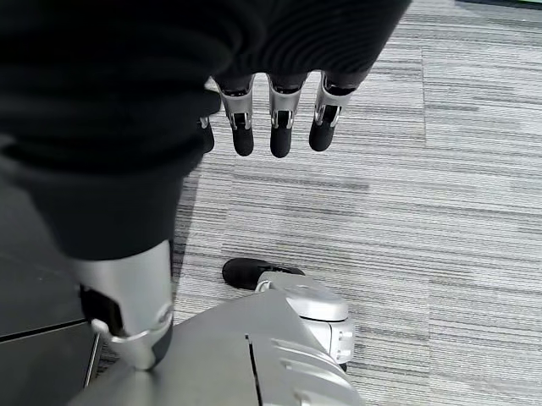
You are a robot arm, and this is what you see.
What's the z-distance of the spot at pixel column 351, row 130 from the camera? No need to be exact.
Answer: about 65cm
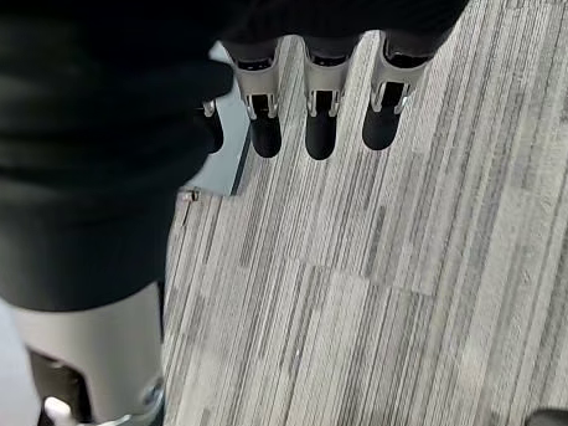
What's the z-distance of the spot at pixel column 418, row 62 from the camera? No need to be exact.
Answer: about 13cm
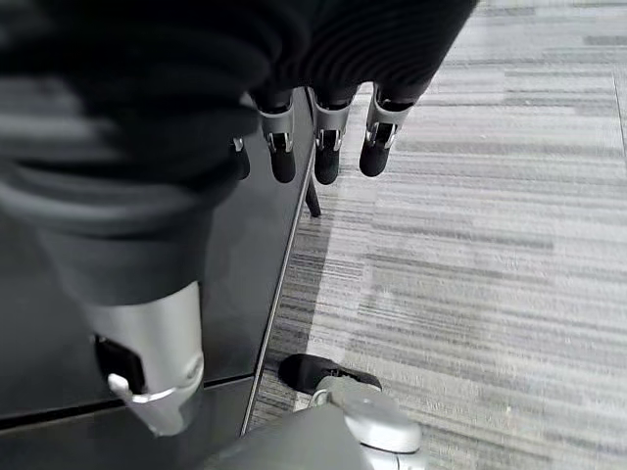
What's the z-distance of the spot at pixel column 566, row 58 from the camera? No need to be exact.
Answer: about 67cm
